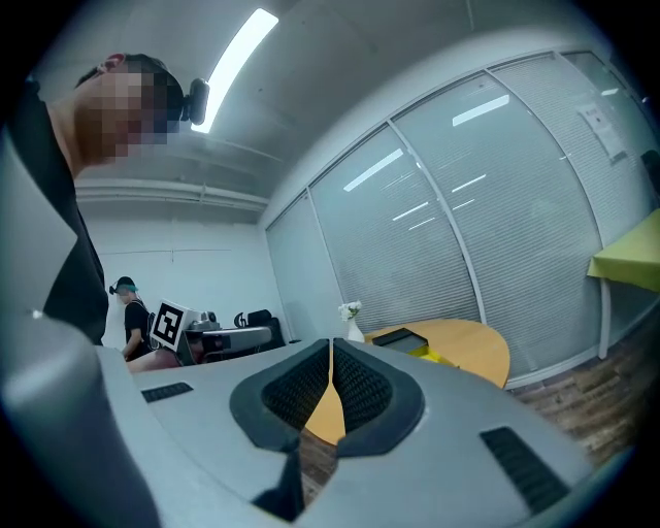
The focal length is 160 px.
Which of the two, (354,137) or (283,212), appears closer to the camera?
(354,137)

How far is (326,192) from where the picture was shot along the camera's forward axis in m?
1.549

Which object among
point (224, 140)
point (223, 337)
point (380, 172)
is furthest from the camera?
point (224, 140)

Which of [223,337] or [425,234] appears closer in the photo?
[223,337]

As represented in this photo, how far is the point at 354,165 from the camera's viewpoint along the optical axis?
1.322 meters

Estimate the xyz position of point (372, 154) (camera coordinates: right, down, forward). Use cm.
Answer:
(36.8, -97.0, 119.5)

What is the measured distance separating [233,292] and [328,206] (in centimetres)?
163.7

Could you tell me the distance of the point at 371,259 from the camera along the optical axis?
128.0 centimetres

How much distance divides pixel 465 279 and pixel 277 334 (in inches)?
87.08

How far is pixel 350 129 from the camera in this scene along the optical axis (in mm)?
1298

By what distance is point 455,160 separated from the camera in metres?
0.795

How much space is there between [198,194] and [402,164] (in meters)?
2.291

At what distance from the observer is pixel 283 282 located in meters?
2.113

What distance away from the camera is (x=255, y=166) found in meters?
2.156

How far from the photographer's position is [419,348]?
55.9 centimetres

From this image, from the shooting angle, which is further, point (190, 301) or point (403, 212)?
point (190, 301)

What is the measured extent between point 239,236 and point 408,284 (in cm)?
235.1

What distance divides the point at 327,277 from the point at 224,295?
4.570 feet

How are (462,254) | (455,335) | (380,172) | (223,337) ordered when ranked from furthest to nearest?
1. (380,172)
2. (462,254)
3. (455,335)
4. (223,337)

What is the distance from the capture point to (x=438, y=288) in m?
0.956

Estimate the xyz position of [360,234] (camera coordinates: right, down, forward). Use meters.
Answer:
(0.254, -0.251, 1.336)

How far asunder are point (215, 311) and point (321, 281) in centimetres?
140.1

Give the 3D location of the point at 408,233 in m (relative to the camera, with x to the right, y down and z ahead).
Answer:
(0.575, -0.221, 1.076)
